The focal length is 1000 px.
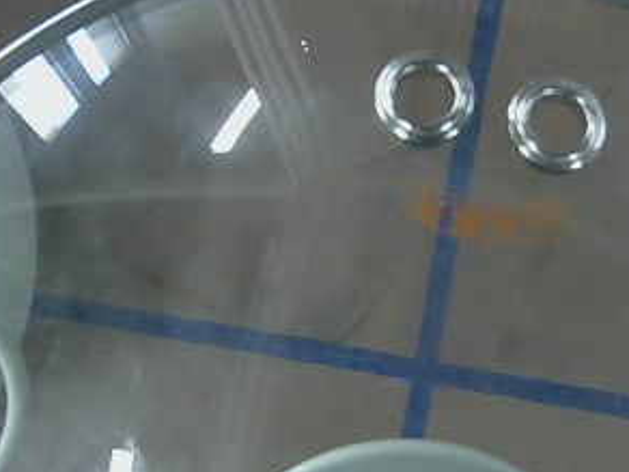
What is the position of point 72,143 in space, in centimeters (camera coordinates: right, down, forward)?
(-4.9, -1.9, 20.3)

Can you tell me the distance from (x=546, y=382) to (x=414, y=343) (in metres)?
0.054

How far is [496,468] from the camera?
6.03 inches

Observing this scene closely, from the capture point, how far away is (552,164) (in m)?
0.242

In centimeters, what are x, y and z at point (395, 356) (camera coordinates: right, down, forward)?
(3.3, 4.9, 40.0)

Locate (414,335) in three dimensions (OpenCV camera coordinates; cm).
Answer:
(3.9, 3.9, 39.1)

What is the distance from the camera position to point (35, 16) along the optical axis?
42.0 cm

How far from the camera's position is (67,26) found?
189mm

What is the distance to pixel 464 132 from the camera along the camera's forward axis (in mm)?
240

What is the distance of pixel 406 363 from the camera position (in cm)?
40.4

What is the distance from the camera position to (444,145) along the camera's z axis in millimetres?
257

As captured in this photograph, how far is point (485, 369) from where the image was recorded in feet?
1.310

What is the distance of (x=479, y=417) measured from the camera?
1.359ft
